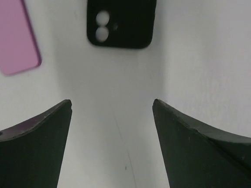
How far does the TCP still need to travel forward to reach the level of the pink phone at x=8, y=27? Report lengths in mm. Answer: Around 138 mm forward.
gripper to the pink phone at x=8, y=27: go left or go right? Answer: Hmm, left.
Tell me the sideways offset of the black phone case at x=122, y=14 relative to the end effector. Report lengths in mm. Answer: 15 mm right or so.
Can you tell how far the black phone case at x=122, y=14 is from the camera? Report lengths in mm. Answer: The camera is 200 mm from the black phone case at x=122, y=14.
